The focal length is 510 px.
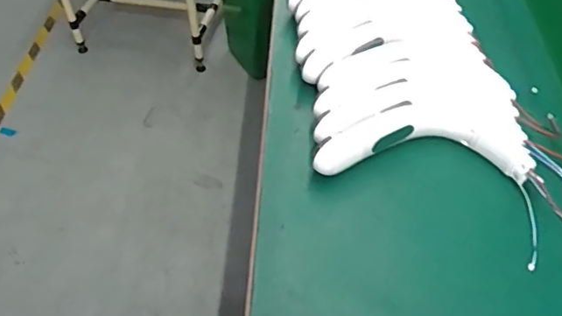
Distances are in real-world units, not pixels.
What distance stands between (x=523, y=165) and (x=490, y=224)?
7.5 cm

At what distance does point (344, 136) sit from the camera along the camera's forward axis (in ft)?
1.881

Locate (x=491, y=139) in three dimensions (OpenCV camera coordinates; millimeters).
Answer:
(239, -21, 597)

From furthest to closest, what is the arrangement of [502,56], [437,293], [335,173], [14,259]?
[14,259] > [502,56] > [335,173] > [437,293]

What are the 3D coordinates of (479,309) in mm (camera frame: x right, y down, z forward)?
(194, 149, 515)

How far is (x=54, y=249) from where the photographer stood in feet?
4.548

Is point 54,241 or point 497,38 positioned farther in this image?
point 54,241

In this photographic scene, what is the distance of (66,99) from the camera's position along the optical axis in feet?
5.674

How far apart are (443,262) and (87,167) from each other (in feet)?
4.220

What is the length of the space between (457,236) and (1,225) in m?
1.287

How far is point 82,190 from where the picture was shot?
4.966 feet

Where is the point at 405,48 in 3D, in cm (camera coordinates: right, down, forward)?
(16.4, -14.5, 68.6)

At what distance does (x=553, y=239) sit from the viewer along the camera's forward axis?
54.2 cm

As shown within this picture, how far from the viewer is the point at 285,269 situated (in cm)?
54.7

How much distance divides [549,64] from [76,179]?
4.240ft

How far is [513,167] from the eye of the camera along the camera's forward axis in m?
0.579

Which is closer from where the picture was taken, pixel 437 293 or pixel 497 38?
pixel 437 293

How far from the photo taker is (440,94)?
2.079 ft

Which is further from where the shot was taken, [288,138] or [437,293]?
[288,138]

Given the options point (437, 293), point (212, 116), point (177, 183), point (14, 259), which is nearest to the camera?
point (437, 293)

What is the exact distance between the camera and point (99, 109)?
1710mm

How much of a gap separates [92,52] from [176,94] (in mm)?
388

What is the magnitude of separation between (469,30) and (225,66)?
1327 mm
